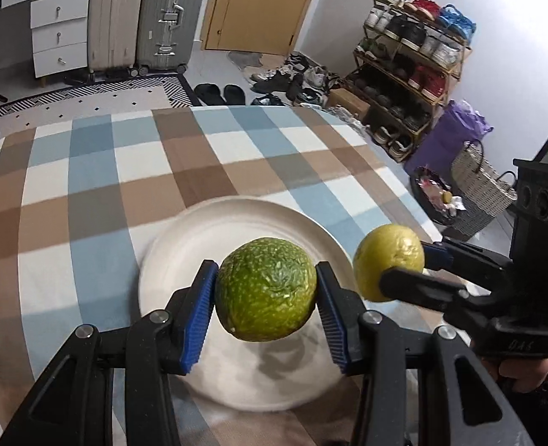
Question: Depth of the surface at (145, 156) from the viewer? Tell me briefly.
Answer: Estimated at 29.4 cm.

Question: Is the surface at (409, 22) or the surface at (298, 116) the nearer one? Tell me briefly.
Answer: The surface at (298, 116).

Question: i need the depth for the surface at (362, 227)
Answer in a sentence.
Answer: It's roughly 33.9 cm from the lens.

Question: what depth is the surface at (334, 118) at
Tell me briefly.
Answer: About 51.8 cm.

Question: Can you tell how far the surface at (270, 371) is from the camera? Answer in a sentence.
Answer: I'd say 19.4 cm.

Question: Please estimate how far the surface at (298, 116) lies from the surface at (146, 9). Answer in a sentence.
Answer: I'd say 124.3 cm.

